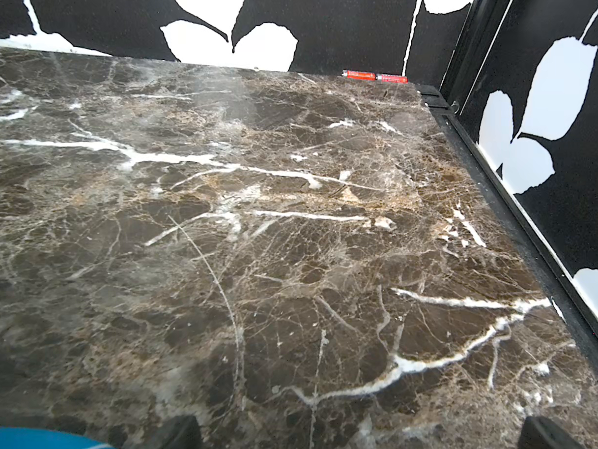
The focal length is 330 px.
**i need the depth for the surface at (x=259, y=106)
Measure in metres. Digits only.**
0.33

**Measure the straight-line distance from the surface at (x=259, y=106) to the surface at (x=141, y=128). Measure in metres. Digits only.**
0.10

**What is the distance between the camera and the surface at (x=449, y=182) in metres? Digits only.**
0.28

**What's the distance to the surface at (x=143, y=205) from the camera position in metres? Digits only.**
0.24

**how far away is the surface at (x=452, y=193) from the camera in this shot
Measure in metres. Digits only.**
0.27

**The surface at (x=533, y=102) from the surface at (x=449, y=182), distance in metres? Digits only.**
0.15

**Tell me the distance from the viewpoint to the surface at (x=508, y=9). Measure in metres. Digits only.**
0.35

